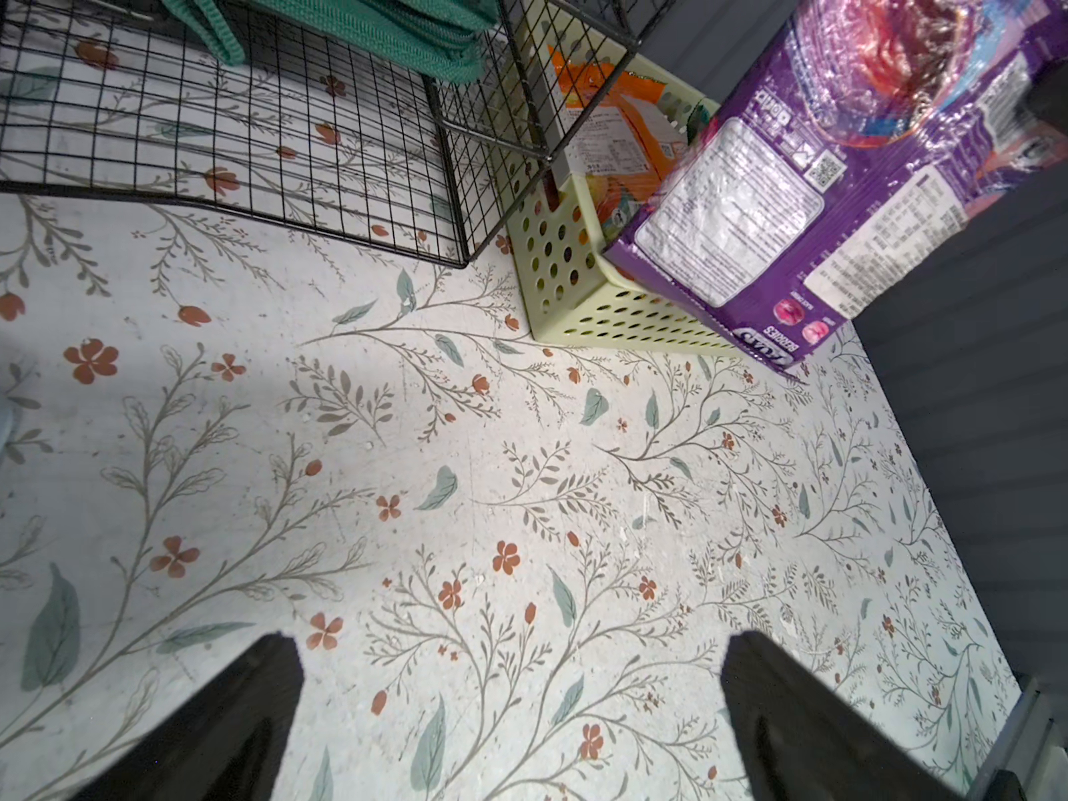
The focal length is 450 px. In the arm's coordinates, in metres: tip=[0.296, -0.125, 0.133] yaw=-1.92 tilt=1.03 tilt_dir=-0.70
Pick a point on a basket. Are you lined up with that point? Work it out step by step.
Basket: pixel (588, 307)
Where the gripper would land, going straight down: (362, 649)
Error right in the picture ≈ 0.095 m
Error up in the picture ≈ 0.166 m
Picture right, in the arm's axes = (cos(yaw), sin(yaw)) = (cos(-1.92), sin(-1.92)) = (-0.342, -0.940)
Picture up, in the arm's axes = (-sin(yaw), cos(yaw)) = (0.940, -0.342)
Move = error right × picture right + error up × picture up = 0.095 × (-0.342, -0.940) + 0.166 × (0.940, -0.342) = (0.124, -0.146) m
Goal = tip + move = (0.296, -0.125) + (0.124, -0.146) = (0.420, -0.271) m
Length of the move = √(0.124² + (-0.146)²) = 0.192 m
Lined up (within 0.02 m)? 0.192 ≥ 0.02, so no
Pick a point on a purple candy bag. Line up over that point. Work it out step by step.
Purple candy bag: pixel (873, 131)
Where the gripper would land, going straight down: (362, 649)
Error right in the picture ≈ 0.144 m
Error up in the picture ≈ 0.183 m
Picture right, in the arm's axes = (cos(yaw), sin(yaw)) = (cos(-1.92), sin(-1.92)) = (-0.342, -0.940)
Picture up, in the arm's axes = (-sin(yaw), cos(yaw)) = (0.940, -0.342)
Move = error right × picture right + error up × picture up = 0.144 × (-0.342, -0.940) + 0.183 × (0.940, -0.342) = (0.123, -0.198) m
Goal = tip + move = (0.296, -0.125) + (0.123, -0.198) = (0.419, -0.323) m
Length of the move = √(0.123² + (-0.198)²) = 0.233 m
Lined up before the move (within 0.02 m)? 0.233 ≥ 0.02, so no
